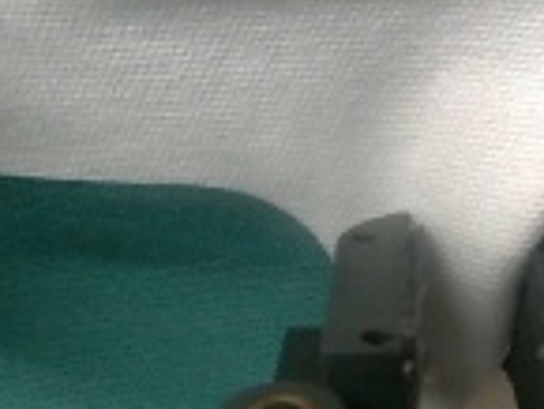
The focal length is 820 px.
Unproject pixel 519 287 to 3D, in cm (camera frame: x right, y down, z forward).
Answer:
(3.3, 1.1, 10.6)

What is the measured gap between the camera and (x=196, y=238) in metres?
0.138

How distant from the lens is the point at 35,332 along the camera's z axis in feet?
0.497

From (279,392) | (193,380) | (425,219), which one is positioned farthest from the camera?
(193,380)

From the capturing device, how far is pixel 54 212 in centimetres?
13.9

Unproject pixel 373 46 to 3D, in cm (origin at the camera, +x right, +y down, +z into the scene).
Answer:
(1.4, -2.2, 11.3)

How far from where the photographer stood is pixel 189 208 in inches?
5.34

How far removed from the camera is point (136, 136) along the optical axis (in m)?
0.129

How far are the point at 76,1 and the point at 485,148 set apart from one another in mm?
59

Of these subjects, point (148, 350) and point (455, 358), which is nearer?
point (455, 358)

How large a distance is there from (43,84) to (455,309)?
6.9 cm

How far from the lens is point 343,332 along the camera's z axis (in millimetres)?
79

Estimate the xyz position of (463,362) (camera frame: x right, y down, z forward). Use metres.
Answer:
(0.029, 0.024, 0.120)

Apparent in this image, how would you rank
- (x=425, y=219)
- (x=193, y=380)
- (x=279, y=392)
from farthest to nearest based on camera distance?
(x=193, y=380) > (x=425, y=219) > (x=279, y=392)

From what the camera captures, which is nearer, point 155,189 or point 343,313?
point 343,313

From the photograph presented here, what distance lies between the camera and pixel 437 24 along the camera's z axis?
0.353ft

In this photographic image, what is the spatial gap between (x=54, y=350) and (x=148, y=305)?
21 millimetres

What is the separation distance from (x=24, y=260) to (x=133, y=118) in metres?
0.036

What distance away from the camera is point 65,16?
11.9 centimetres

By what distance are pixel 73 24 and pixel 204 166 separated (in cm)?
2.8

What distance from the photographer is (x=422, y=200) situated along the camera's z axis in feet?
0.394

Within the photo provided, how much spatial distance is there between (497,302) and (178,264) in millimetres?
56

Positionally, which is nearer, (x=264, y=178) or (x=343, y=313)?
(x=343, y=313)
